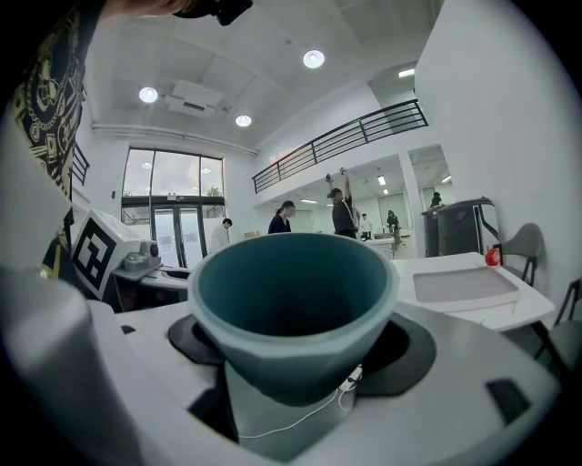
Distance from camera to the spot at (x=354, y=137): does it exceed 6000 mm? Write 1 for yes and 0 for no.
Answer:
0
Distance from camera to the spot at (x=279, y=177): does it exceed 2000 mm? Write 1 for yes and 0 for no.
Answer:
1
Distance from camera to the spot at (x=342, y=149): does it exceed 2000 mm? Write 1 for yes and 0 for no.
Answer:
1
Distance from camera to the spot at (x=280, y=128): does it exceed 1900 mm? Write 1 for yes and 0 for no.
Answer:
1
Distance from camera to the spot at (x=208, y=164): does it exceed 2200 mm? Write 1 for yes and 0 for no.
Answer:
1
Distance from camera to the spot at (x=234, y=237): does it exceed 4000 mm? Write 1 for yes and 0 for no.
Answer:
1
